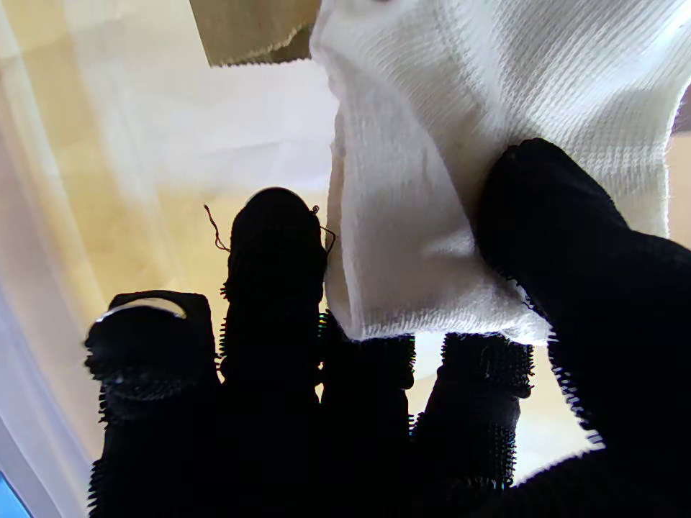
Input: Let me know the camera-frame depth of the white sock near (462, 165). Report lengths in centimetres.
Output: 9.0 centimetres
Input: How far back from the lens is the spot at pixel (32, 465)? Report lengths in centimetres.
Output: 32.4 centimetres
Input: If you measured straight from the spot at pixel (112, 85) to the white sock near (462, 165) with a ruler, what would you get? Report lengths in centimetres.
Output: 34.3 centimetres
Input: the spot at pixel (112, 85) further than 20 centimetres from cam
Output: yes
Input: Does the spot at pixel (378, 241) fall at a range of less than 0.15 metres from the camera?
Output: yes
